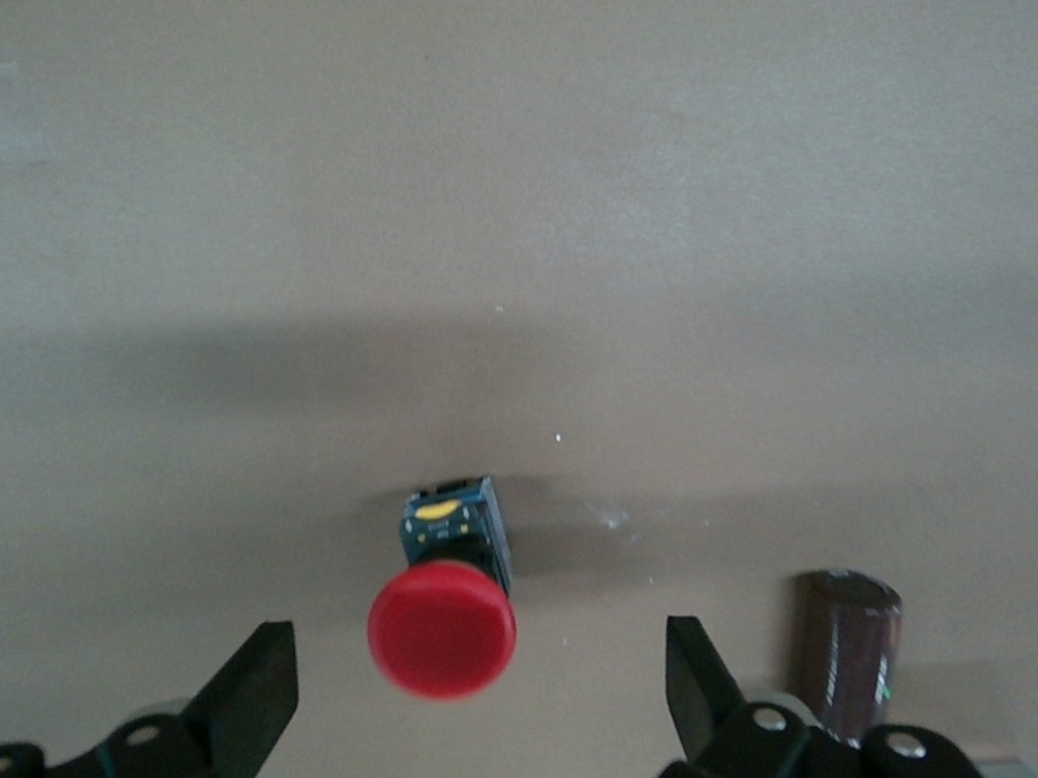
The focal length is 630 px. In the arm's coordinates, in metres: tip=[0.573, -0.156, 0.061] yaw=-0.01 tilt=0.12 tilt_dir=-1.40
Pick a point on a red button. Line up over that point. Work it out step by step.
Red button: pixel (441, 629)
Going straight down, the gripper lands at: (485, 612)
Gap right in the picture ≈ -0.013 m
Gap up in the picture ≈ -0.004 m
Picture right, in the arm's axes = (cos(yaw), sin(yaw)) = (cos(-0.01), sin(-0.01)) = (1.000, -0.010)
Picture up, in the arm's axes = (-sin(yaw), cos(yaw)) = (0.010, 1.000)
Move = gap right * picture right + gap up * picture up = -0.013 * (1.000, -0.010) + (-0.004) * (0.010, 1.000) = (-0.013, -0.004) m
Target = tip + move = (0.573, -0.156) + (-0.013, -0.004) = (0.560, -0.160) m
Distance to move = sqrt((-0.013)^2 + (-0.004)^2) = 0.014 m
Lined up to begin with (within 0.02 m)? 0.014 < 0.02, so yes
